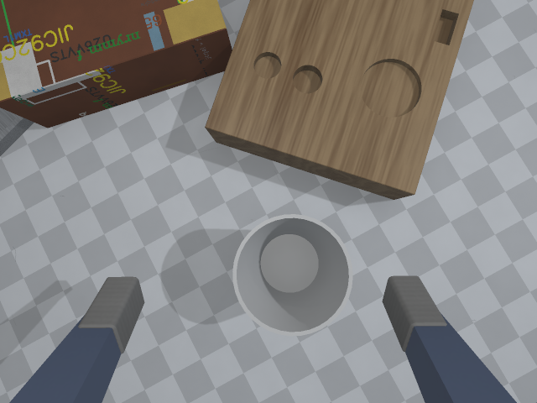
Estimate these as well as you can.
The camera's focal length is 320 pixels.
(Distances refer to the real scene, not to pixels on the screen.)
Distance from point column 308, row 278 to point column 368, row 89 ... 0.187 meters
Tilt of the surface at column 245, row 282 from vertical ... 10 deg
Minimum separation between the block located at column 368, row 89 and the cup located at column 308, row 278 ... 0.053 meters
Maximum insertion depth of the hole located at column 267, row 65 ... 0.007 meters
